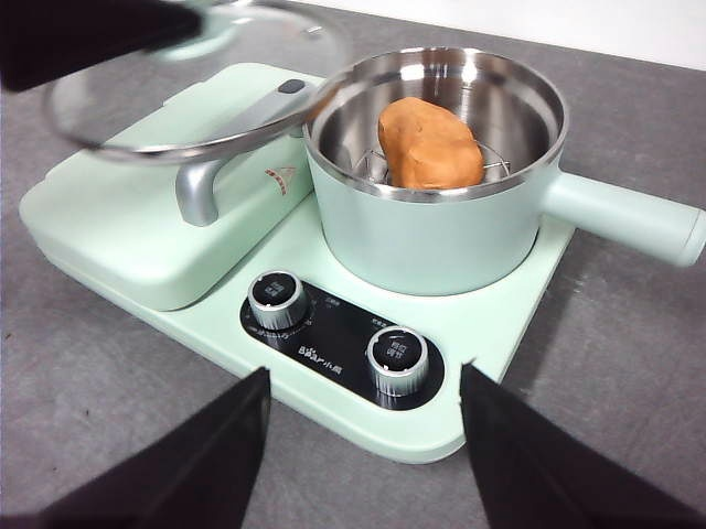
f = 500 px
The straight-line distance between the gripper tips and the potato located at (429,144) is 19.5 centimetres.
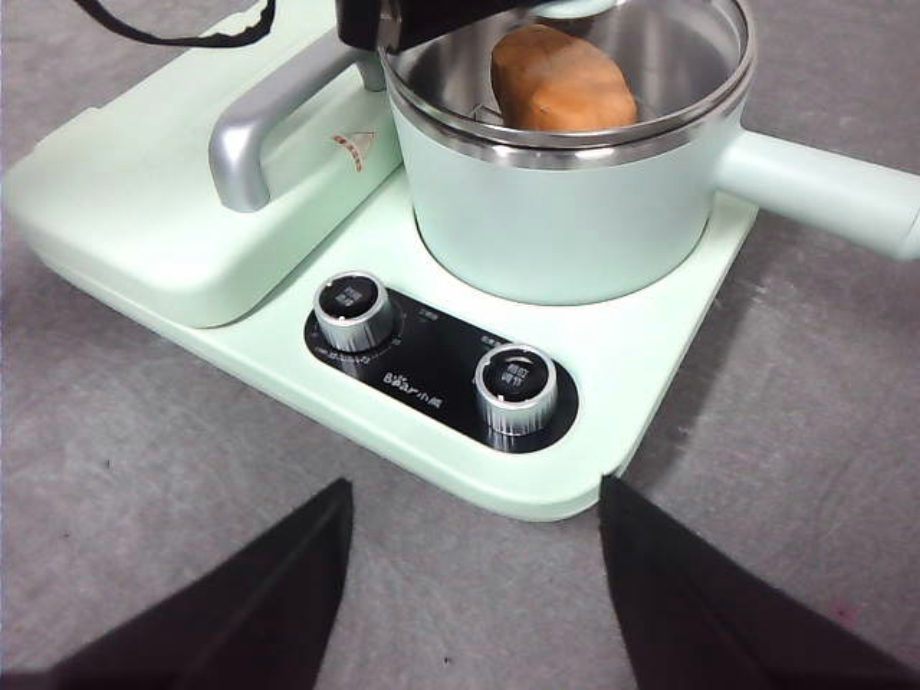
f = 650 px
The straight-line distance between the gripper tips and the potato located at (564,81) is 20.8 centimetres.
